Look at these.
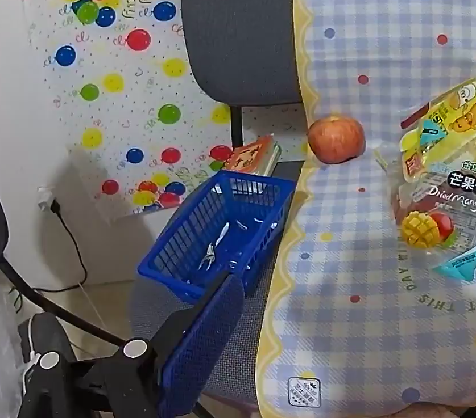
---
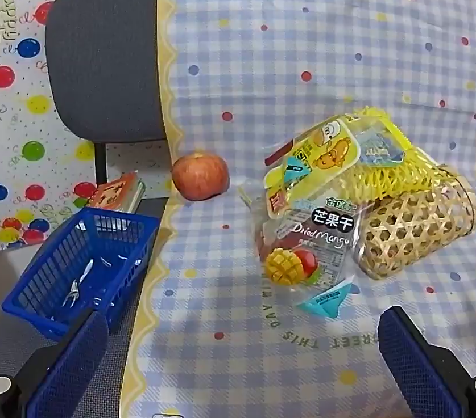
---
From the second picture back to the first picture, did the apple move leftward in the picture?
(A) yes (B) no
(B) no

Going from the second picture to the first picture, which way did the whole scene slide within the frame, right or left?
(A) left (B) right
(B) right

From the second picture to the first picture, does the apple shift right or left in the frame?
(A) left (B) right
(B) right

